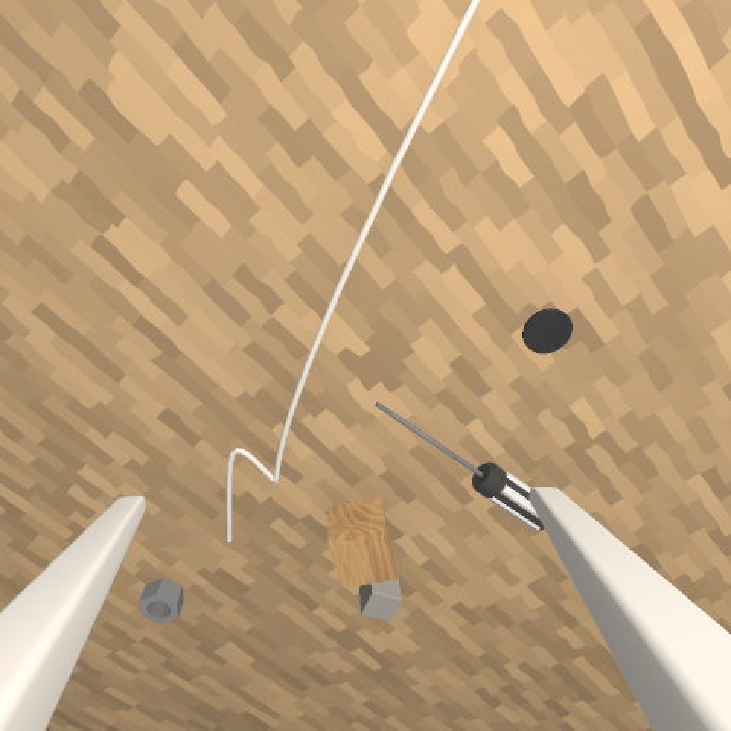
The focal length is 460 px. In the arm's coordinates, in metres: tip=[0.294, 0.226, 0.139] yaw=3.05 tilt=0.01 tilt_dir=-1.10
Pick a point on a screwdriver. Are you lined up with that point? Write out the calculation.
Screwdriver: pixel (489, 482)
Going straight down, the gripper lands at: (331, 331)
Offset right in the image ≈ 0.088 m
Offset up in the image ≈ -0.086 m
Image right, in the arm's axes = (cos(yaw), sin(yaw)) = (cos(3.05), sin(3.05)) = (-0.996, 0.091)
Image up, in the arm's axes = (-sin(yaw), cos(yaw)) = (-0.091, -0.996)
Move = offset right × image right + offset up × image up = 0.088 × (-0.996, 0.091) + (-0.086) × (-0.091, -0.996) = (-0.080, 0.094) m
New position = tip + move = (0.294, 0.226) + (-0.080, 0.094) = (0.214, 0.320) m
Distance to move = √((-0.080)² + 0.094²) = 0.123 m
Lined up (within 0.02 m)? 0.123 ≥ 0.02, so no
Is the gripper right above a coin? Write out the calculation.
Coin: pixel (547, 331)
Going straight down, the gripper lands at: (331, 331)
Offset right in the image ≈ 0.114 m
Offset up in the image ≈ -0.002 m
Image right, in the arm's axes = (cos(yaw), sin(yaw)) = (cos(3.05), sin(3.05)) = (-0.996, 0.091)
Image up, in the arm's axes = (-sin(yaw), cos(yaw)) = (-0.091, -0.996)
Move = offset right × image right + offset up × image up = 0.114 × (-0.996, 0.091) + (-0.002) × (-0.091, -0.996) = (-0.113, 0.012) m
New position = tip + move = (0.294, 0.226) + (-0.113, 0.012) = (0.181, 0.238) m
Distance to move = √((-0.113)² + 0.012²) = 0.114 m
Lined up (within 0.02 m)? 0.114 ≥ 0.02, so no
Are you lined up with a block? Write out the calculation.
Block: pixel (379, 599)
Going straight down, the gripper lands at: (331, 331)
Offset right in the image ≈ 0.027 m
Offset up in the image ≈ -0.176 m
Image right, in the arm's axes = (cos(yaw), sin(yaw)) = (cos(3.05), sin(3.05)) = (-0.996, 0.091)
Image up, in the arm's axes = (-sin(yaw), cos(yaw)) = (-0.091, -0.996)
Move = offset right × image right + offset up × image up = 0.027 × (-0.996, 0.091) + (-0.176) × (-0.091, -0.996) = (-0.011, 0.178) m
New position = tip + move = (0.294, 0.226) + (-0.011, 0.178) = (0.283, 0.404) m
Distance to move = √((-0.011)² + 0.178²) = 0.178 m
Lined up (within 0.02 m)? 0.178 ≥ 0.02, so no
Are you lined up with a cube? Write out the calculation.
Cube: pixel (361, 542)
Going straight down, the gripper lands at: (331, 331)
Offset right in the image ≈ 0.015 m
Offset up in the image ≈ -0.114 m
Image right, in the arm's axes = (cos(yaw), sin(yaw)) = (cos(3.05), sin(3.05)) = (-0.996, 0.091)
Image up, in the arm's axes = (-sin(yaw), cos(yaw)) = (-0.091, -0.996)
Move = offset right × image right + offset up × image up = 0.015 × (-0.996, 0.091) + (-0.114) × (-0.091, -0.996) = (-0.005, 0.115) m
New position = tip + move = (0.294, 0.226) + (-0.005, 0.115) = (0.289, 0.341) m
Distance to move = √((-0.005)² + 0.115²) = 0.115 m
Lined up (within 0.02 m)? 0.115 ≥ 0.02, so no
